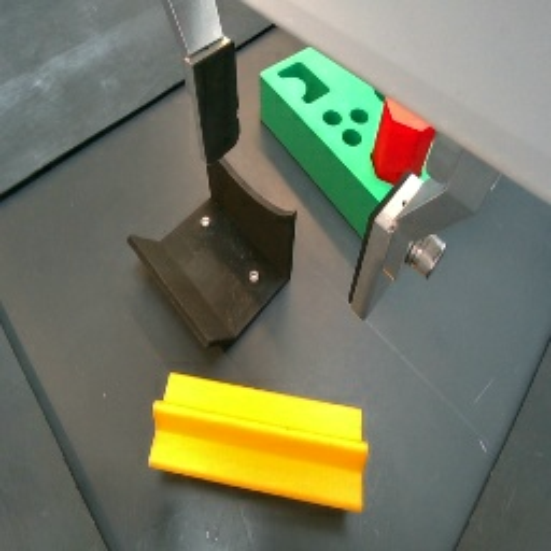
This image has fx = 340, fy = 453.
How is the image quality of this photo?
The photo is evenly lit and clear enough to make out the objects, though it is a little soft and low in resolution.

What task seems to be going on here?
A robot gripper seems to be set up to handle or assemble colourful plastic parts around a black holder.

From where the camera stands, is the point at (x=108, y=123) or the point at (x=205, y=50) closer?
point at (x=205, y=50)

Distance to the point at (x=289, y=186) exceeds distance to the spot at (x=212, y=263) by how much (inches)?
2.4

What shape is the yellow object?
It is a long block with a ridged, stepped profile running along its length.

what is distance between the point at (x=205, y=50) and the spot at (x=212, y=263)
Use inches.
8.0

